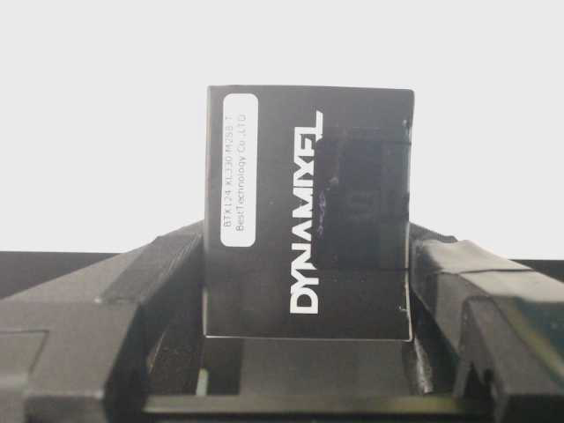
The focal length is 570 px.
> Give the pixel coordinates of the box. It may not be in the frame, in which case answer missing.
x=308, y=212
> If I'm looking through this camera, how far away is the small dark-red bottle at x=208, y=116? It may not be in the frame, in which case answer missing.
missing
> Range to point x=458, y=87?
21 cm
